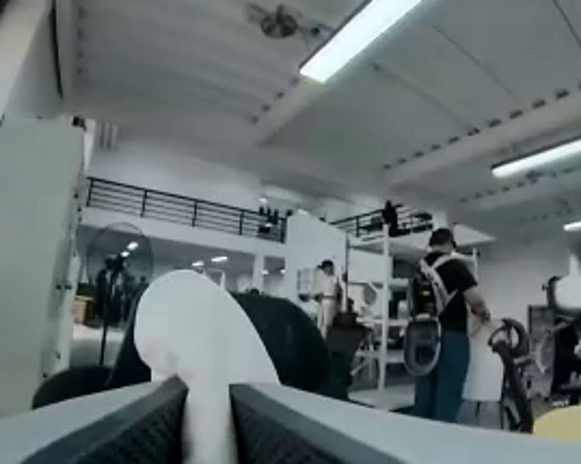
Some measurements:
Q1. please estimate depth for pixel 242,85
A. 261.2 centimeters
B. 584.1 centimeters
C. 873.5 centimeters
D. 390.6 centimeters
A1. A

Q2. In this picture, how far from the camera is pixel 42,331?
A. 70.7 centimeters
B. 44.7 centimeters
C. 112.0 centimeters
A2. C

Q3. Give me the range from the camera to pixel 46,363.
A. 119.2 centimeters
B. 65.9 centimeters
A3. A

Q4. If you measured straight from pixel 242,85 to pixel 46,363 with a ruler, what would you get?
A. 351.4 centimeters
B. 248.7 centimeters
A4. B

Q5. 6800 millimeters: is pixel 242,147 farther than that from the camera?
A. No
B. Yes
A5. A

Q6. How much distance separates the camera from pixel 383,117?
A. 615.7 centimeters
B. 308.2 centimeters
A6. B

